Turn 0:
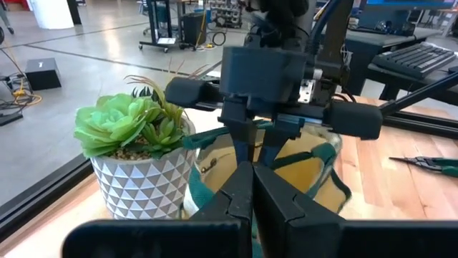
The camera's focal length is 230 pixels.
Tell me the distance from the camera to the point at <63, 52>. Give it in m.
3.65
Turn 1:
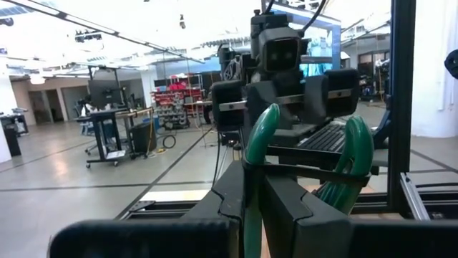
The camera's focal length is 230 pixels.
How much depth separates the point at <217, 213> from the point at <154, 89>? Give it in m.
5.36
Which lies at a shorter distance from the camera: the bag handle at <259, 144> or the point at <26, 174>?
bag handle at <259, 144>
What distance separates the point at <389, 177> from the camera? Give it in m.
0.58
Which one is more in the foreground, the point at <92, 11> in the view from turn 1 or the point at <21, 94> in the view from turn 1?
point at <92, 11> in the view from turn 1
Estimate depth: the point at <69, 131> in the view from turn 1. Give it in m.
5.85
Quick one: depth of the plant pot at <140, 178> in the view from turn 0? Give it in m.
0.25
